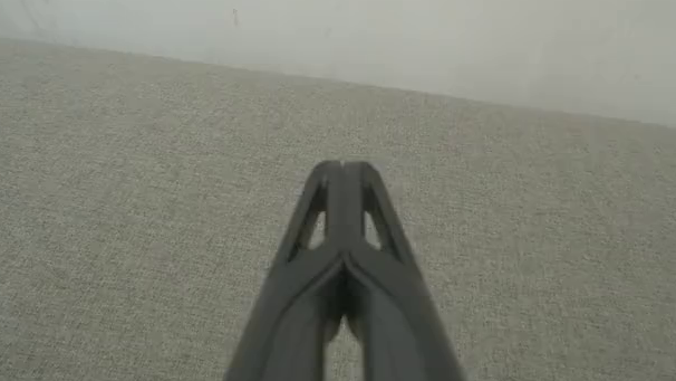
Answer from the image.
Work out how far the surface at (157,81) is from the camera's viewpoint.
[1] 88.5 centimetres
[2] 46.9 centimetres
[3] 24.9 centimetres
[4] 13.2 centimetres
2
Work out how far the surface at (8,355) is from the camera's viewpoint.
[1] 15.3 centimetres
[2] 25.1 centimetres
2
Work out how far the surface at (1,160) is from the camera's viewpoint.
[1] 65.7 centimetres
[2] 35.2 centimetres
2
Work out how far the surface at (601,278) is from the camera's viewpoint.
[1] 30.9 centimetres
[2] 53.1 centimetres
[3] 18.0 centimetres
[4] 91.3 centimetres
1
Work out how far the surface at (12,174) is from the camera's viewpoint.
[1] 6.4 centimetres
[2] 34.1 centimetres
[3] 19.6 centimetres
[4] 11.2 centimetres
2
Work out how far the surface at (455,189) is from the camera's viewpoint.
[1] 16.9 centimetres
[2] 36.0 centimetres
2
